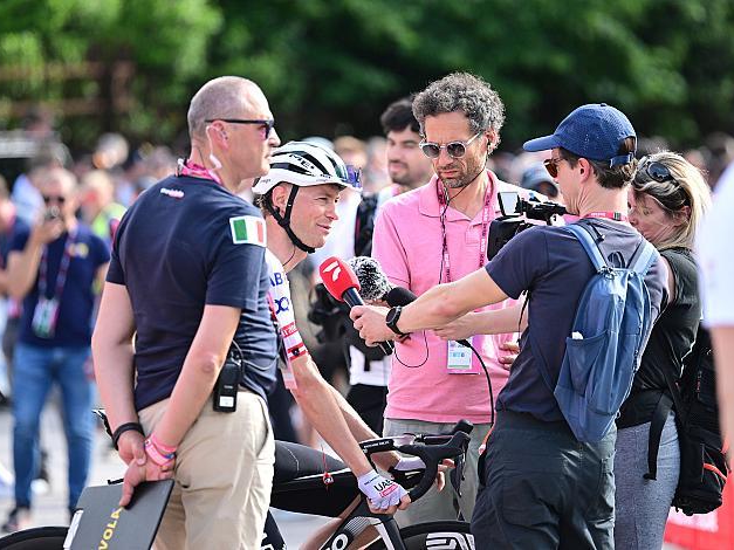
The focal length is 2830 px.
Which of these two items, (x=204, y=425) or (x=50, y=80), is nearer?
(x=204, y=425)

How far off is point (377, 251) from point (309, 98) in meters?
37.0

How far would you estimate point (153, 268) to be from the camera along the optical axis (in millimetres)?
8253

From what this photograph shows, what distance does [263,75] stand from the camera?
4232 cm

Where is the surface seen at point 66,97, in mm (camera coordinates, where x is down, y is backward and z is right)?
(-2494, -39804, -4231)

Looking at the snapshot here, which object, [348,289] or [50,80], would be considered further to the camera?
[50,80]

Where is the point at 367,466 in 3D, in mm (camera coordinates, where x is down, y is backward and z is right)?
(633, -9352, 0)

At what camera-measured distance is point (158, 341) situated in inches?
328

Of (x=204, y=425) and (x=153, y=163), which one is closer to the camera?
(x=204, y=425)

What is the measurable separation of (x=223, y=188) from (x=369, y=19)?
120ft

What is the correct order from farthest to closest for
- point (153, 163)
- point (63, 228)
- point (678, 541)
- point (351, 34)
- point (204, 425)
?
point (351, 34) → point (153, 163) → point (63, 228) → point (678, 541) → point (204, 425)

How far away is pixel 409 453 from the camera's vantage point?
9656mm

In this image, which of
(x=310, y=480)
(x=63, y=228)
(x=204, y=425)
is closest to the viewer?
(x=204, y=425)

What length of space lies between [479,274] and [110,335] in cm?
115

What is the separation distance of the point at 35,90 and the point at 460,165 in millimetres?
27456

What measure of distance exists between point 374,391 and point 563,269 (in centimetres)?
496

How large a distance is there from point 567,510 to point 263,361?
1.02 metres

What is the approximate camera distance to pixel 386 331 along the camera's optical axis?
912 cm

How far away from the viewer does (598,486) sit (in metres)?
8.48

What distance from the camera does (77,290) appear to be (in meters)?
17.4

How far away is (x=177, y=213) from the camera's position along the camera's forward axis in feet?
26.9

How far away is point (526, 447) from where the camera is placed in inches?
329

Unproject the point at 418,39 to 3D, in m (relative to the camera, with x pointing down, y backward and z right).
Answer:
(-3.84, -46.06, 0.84)
